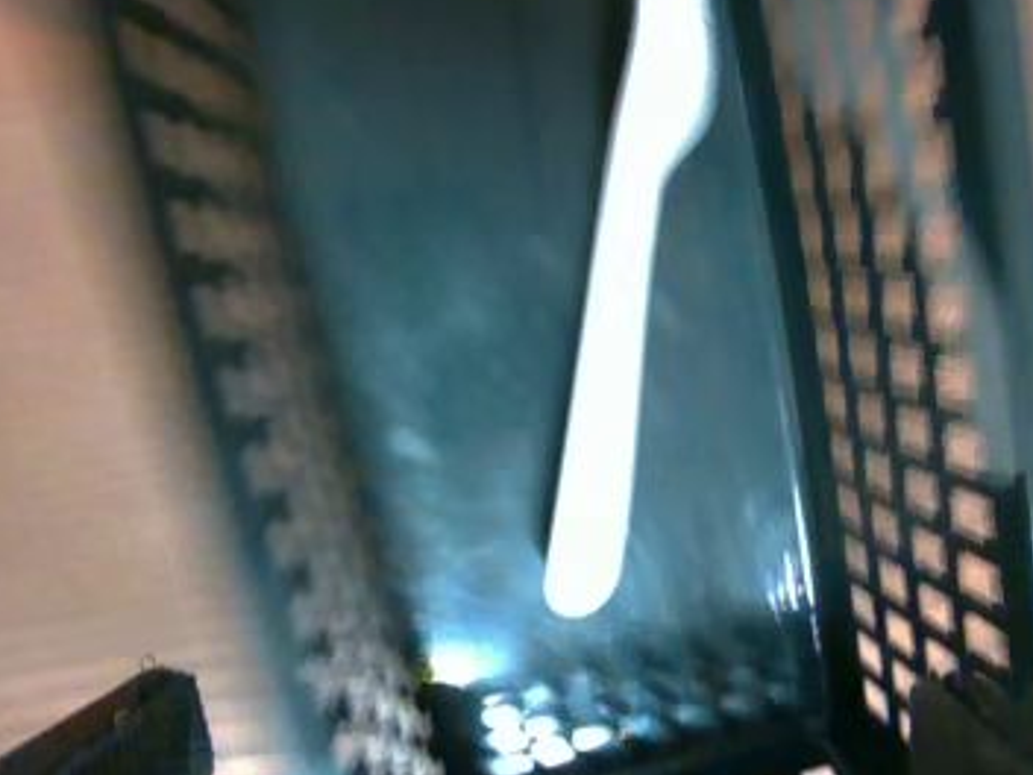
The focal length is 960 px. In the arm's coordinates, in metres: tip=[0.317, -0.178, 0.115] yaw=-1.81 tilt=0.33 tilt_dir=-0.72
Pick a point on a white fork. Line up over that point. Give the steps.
White fork: pixel (667, 92)
Where the gripper would land: (454, 443)
Gap right in the picture ≈ 0.048 m
Gap up in the picture ≈ 0.080 m
Picture right, in the arm's axes = (cos(yaw), sin(yaw)) = (cos(-1.81), sin(-1.81)) = (-0.237, -0.972)
Picture up, in the arm's axes = (-sin(yaw), cos(yaw)) = (0.972, -0.237)
Move = gap right * picture right + gap up * picture up = 0.048 * (-0.237, -0.972) + 0.080 * (0.972, -0.237) = (0.066, -0.066) m
New position = tip + move = (0.317, -0.178) + (0.066, -0.066) = (0.383, -0.244) m
Length of the move = sqrt(0.066^2 + (-0.066)^2) = 0.093 m
Already lined up (within 0.02 m)? 0.093 >= 0.02, so no
